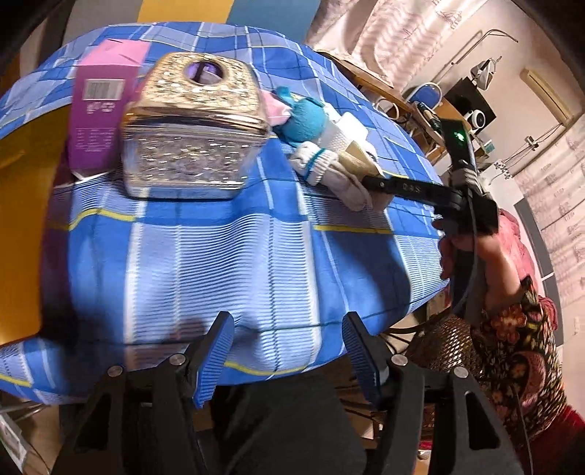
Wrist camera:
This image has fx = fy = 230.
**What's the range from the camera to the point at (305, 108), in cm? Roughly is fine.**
27 centimeters

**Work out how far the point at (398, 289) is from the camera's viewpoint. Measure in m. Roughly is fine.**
0.27 meters

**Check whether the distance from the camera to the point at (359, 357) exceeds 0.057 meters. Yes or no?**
yes

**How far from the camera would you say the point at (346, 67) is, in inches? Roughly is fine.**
29 inches

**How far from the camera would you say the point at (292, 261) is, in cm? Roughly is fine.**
21 centimeters

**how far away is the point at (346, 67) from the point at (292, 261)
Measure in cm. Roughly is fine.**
105 centimeters

